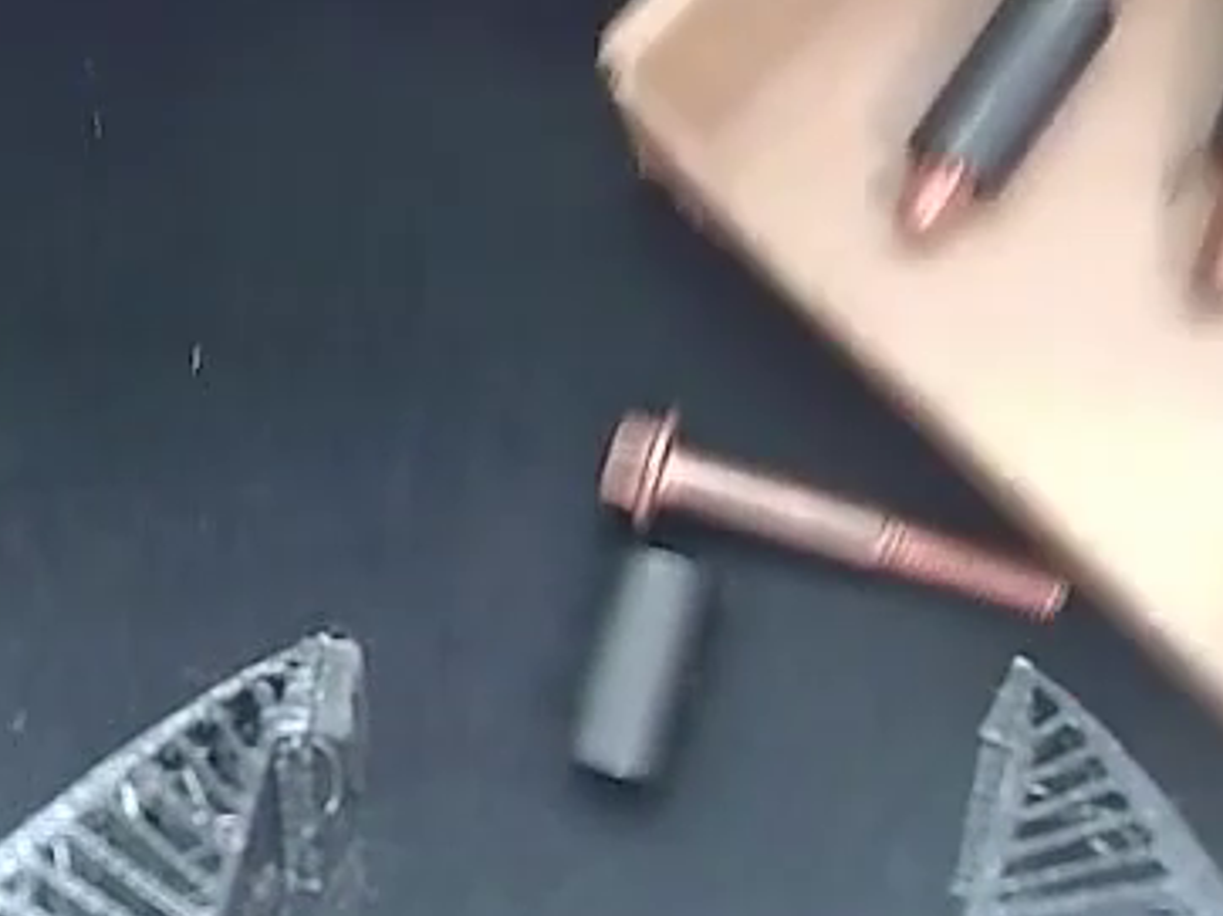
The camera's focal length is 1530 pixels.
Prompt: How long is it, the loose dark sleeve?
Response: approximately 3.8 centimeters

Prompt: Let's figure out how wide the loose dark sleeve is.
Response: approximately 1.4 centimeters

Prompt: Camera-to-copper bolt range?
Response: approximately 24.6 centimeters

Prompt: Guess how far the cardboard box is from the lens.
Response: approximately 25.8 centimeters

